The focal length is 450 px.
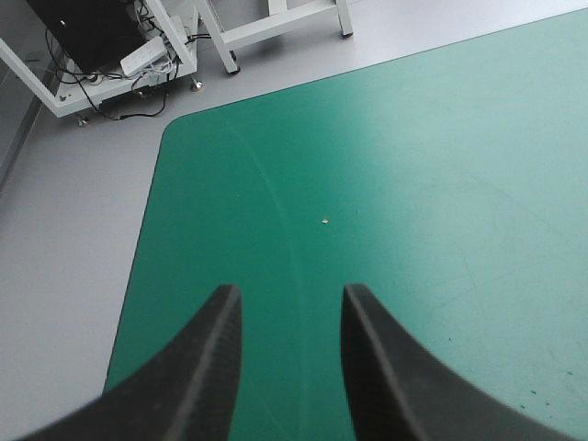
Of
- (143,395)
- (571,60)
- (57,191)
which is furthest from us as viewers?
(57,191)

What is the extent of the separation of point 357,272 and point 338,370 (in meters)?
0.10

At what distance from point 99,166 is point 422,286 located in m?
2.27

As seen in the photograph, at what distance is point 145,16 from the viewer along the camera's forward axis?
2.58 meters

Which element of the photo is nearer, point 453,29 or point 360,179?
point 360,179

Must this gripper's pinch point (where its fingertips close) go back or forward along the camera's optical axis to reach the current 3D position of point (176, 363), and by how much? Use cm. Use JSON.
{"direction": "back", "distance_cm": 4.0}

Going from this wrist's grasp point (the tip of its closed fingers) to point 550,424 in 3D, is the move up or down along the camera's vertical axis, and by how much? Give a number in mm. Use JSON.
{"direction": "down", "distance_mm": 128}

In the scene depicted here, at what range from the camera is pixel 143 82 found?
2.48 meters

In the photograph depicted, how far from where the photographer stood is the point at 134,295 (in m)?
0.51

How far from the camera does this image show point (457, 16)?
2.20 m

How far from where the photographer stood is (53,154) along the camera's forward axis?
8.499ft

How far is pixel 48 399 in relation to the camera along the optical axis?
63.29 inches

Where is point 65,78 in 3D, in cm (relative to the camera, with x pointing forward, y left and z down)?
(272.5, 133.4, -71.0)

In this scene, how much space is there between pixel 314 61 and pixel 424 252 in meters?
2.06

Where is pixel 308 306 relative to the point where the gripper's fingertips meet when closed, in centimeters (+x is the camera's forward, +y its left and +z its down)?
(31.7, -1.6, 7.3)

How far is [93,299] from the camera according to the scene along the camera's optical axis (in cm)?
183.1

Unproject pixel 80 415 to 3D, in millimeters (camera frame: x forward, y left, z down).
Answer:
(64, 29, 31)

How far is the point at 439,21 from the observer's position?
7.266 ft

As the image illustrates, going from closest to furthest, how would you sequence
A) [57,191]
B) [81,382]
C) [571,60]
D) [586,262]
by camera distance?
[586,262], [571,60], [81,382], [57,191]

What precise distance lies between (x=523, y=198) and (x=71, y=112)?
269.1 cm

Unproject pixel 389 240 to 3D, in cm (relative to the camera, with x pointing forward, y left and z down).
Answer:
(45.5, -9.9, 4.3)

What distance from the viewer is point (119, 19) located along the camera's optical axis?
8.031 feet

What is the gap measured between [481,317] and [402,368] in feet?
1.12

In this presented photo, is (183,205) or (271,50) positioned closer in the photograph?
(183,205)

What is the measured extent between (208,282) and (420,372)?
43.3cm

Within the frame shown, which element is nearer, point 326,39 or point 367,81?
point 367,81

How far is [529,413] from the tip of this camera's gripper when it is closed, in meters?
0.30
